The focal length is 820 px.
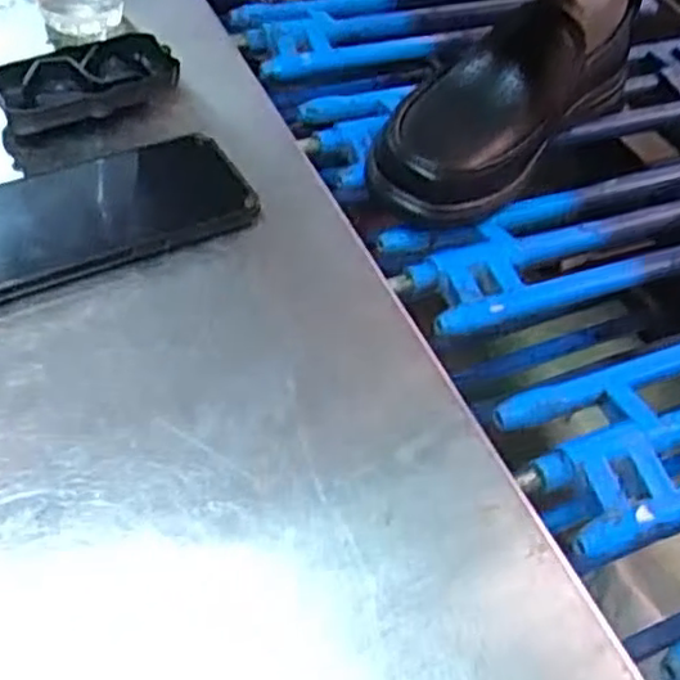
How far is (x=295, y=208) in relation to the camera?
1.545 feet

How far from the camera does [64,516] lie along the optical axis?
1.131ft

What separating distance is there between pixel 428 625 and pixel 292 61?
484 mm

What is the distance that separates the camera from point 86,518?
1.134ft

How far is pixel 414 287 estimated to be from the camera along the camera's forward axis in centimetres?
50.2

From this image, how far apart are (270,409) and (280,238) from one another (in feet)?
0.366

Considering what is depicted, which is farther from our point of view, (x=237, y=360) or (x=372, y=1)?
(x=372, y=1)

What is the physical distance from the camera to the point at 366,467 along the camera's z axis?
1.220 ft

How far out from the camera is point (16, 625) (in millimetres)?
319

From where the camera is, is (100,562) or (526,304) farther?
(526,304)

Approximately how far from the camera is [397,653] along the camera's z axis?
0.320 metres

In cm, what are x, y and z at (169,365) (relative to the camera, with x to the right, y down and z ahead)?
(-8.4, 1.2, 40.2)

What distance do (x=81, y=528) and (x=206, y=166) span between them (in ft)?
0.757

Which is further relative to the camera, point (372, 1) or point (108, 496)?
point (372, 1)

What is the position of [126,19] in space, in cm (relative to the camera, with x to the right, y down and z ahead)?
(-15.8, -23.7, 60.1)

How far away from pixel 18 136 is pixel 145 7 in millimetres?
192

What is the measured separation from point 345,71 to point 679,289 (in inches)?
16.31

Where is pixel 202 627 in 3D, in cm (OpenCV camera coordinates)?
(-5.4, 11.2, 32.5)

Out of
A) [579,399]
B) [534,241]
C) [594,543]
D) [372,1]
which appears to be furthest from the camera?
[372,1]

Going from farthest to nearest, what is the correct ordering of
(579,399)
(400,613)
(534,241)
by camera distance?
(534,241)
(579,399)
(400,613)

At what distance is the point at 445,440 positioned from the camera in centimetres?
38.7

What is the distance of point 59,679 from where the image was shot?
31.3 cm

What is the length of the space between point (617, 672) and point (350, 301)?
0.209m
